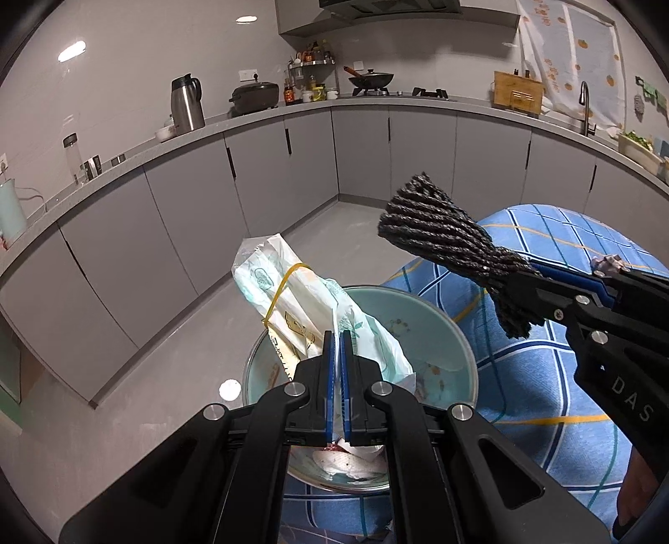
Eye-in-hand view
- So how far away from us is the steel thermos seen at (187, 102) in this picture (millimetres)? No need to be exact.
- 737 mm
- Looking at this photo, what's the depth of the wok seen at (371, 78) (millimetres)? No need to be exact.
- 1337 mm
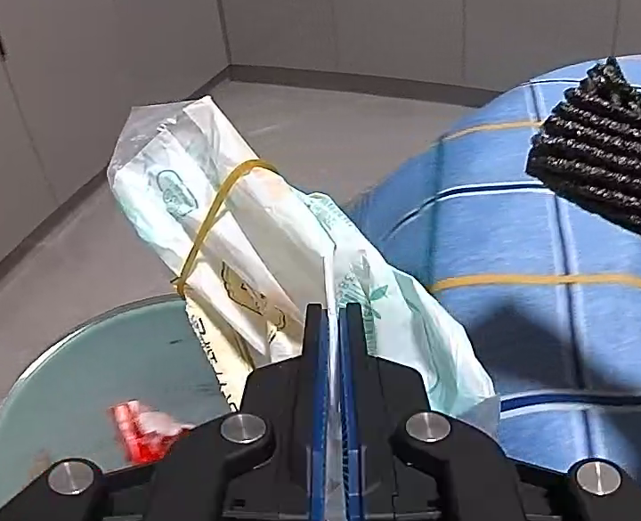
- So how far away from us is the pale green bin seen at (61, 402) in this picture (millimetres)? No need to be exact.
- 307 mm
- Looking at this photo, what's the depth of the surface at (292, 325) (millimetres)? No need to be exact.
- 151 mm
